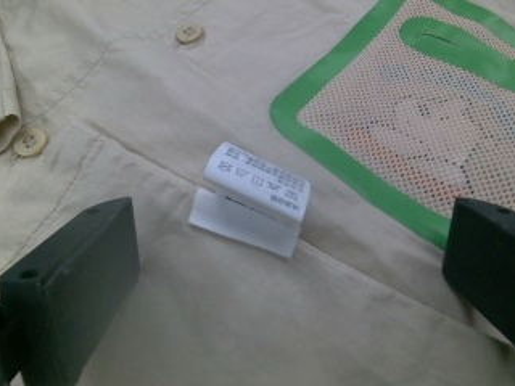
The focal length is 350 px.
Not the length, the width: how wide is the button at <29, 142> (cm)?
approx. 1.1 cm

what depth is the small white care label at
In cm, please.
approx. 8.5 cm

How wide do my fingers need to spread to hold the small white care label (cm)?
approx. 2.2 cm

Identify the one closer to the camera: the button at <29, 142> or the fabric at <346, 316>.
the fabric

